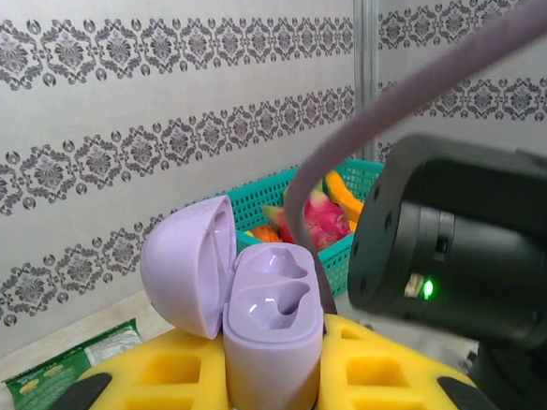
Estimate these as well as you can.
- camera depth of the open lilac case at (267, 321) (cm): 7.8
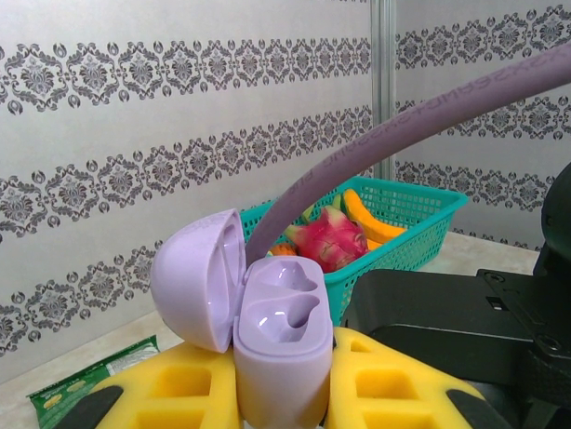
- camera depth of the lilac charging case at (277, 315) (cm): 8.1
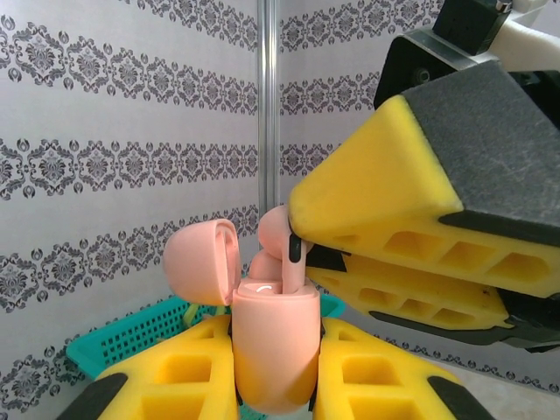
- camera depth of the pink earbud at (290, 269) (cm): 8.2
